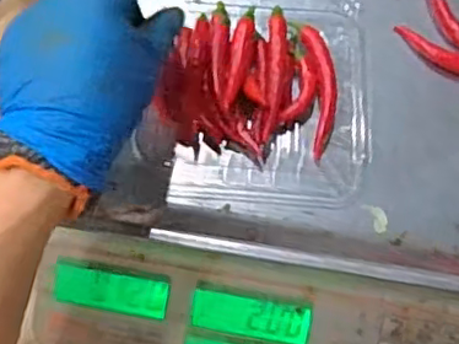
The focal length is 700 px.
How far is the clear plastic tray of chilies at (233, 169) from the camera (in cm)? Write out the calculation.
Opposite edges: (123, 150), (371, 149)
Real size: about 14.8 cm
Size in the image = sqrt((371 - 123)^2 + (150 - 149)^2) = 248 px
Distance = focal length * real size / size in the image = 700 * 14.8 / 248 = 41.8 cm
